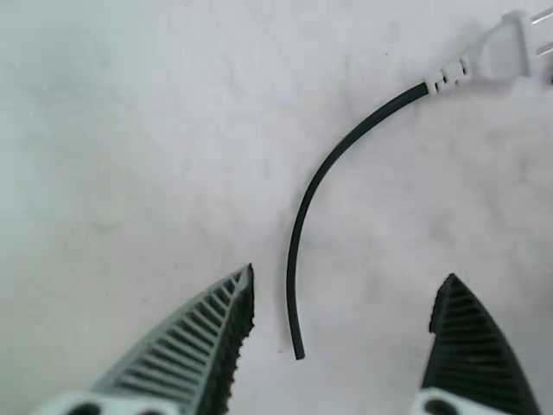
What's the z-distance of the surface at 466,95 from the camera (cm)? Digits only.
15.5
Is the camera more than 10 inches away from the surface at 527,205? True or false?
false
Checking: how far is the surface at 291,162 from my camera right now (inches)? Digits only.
6.3
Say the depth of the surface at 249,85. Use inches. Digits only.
6.4
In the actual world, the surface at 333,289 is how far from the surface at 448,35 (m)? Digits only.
0.111
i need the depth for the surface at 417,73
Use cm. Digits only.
15.7
